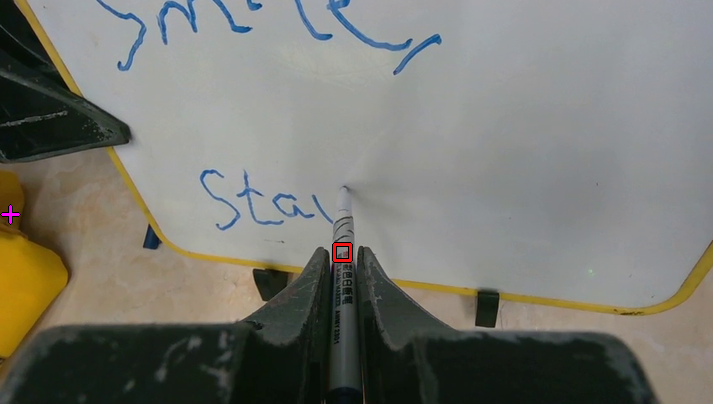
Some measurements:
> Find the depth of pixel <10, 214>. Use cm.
35.0cm.
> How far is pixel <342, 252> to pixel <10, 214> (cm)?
39.8cm.
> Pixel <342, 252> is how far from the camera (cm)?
13.1cm.
